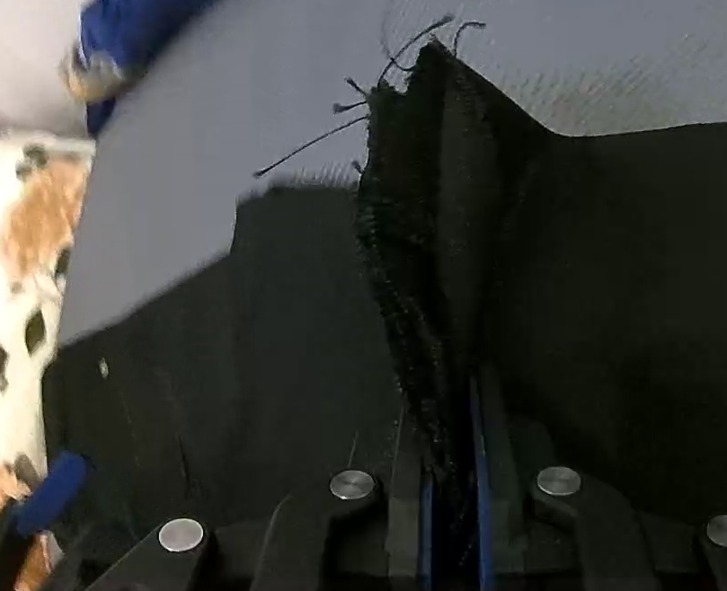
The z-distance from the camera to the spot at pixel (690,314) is 11.3 centimeters.
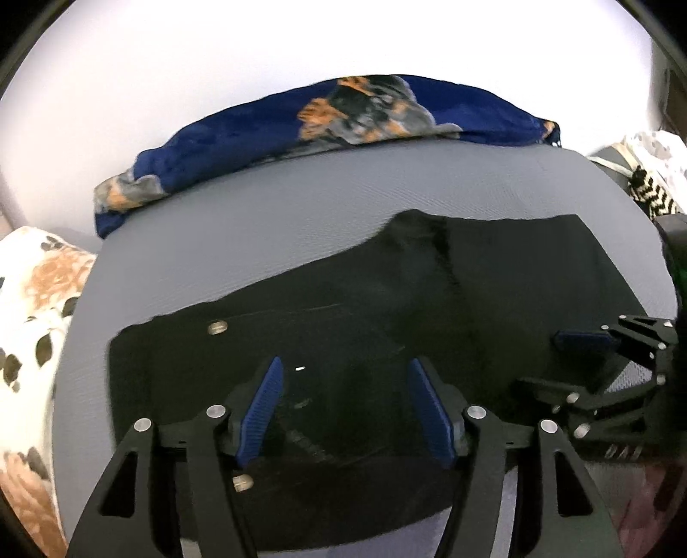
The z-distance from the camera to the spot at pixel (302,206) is 30.7 centimeters.
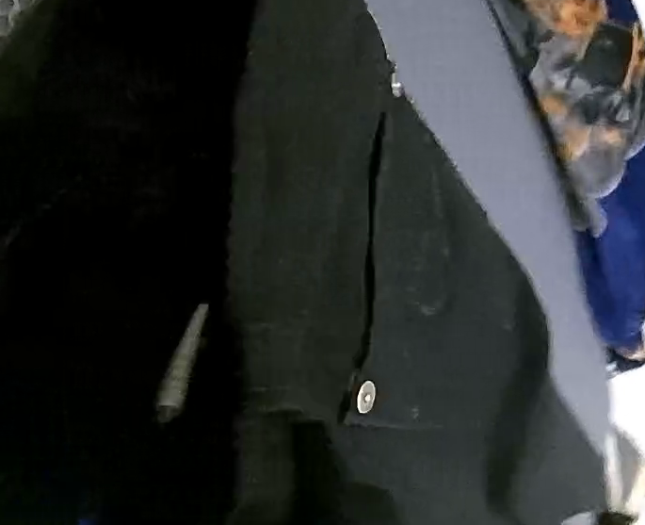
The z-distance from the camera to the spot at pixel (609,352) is 79.2 centimeters.
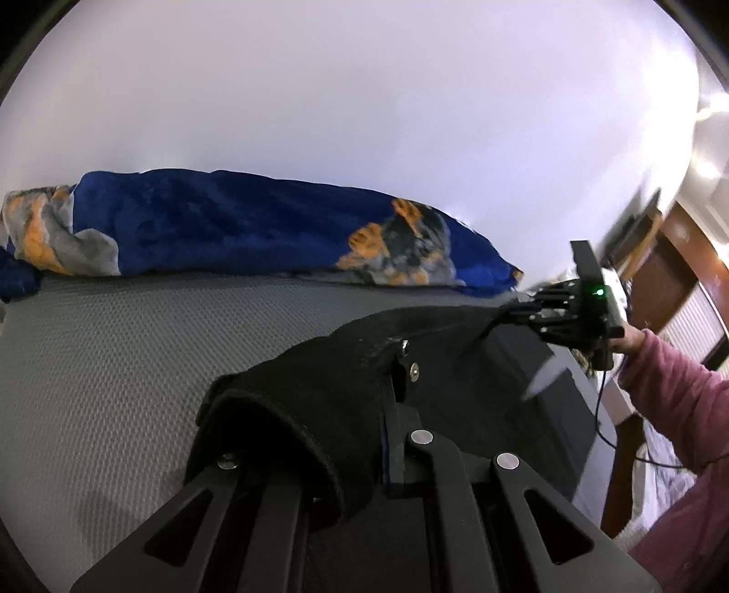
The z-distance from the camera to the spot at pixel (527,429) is 36.6 centimeters.
